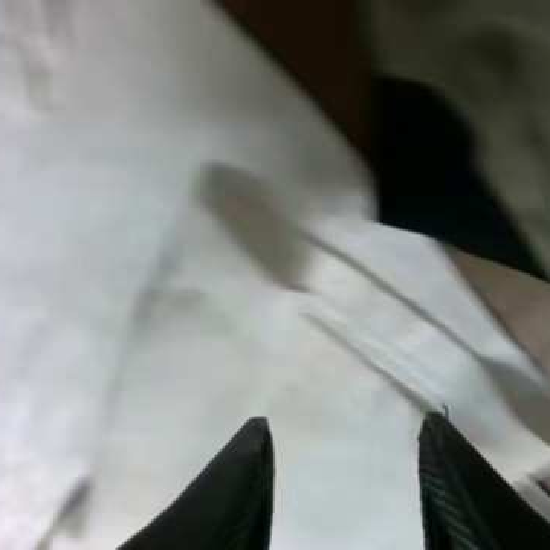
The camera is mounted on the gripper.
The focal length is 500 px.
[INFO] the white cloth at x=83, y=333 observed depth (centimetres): 18
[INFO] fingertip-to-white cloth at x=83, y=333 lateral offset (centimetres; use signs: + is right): -9
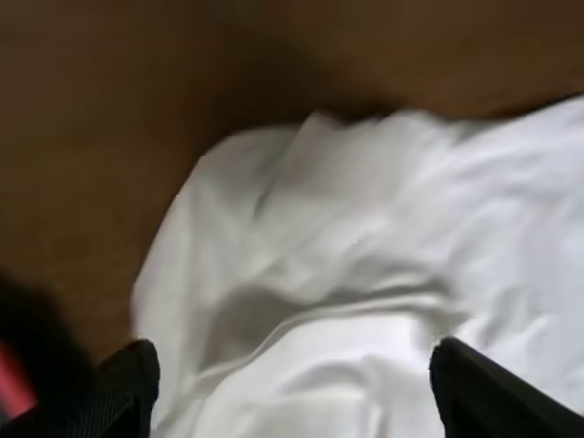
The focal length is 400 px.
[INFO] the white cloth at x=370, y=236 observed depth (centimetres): 25
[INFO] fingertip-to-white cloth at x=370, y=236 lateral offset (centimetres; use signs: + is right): 5
